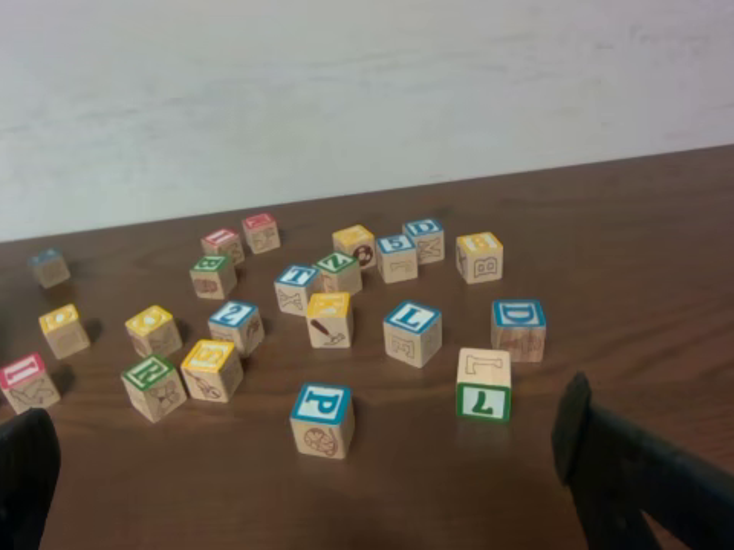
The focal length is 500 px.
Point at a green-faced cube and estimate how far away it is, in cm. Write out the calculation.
Position in the image: (152, 381)
Edges: (138, 364), (170, 411)
Span in the image = √((170 - 138)² + (411 - 364)²) = 57 px
Actual span ≈ 3.9 cm
Depth = focal length · actual span / span in the image = 500 · 3.9 / 57 = 34.2 cm
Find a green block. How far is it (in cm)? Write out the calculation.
Position in the image: (482, 399)
Edges: (457, 402), (509, 402)
Span in the image = 509 - 457 = 52 px
Actual span ≈ 2.9 cm
Depth = focal length · actual span / span in the image = 500 · 2.9 / 52 = 27.9 cm
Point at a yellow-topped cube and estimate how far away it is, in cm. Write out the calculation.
Position in the image: (210, 365)
Edges: (182, 370), (242, 370)
Span in the image = 242 - 182 = 60 px
Actual span ≈ 4.1 cm
Depth = focal length · actual span / span in the image = 500 · 4.1 / 60 = 34.2 cm
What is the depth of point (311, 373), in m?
0.36
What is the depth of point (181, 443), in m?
0.32
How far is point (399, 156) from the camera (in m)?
0.59
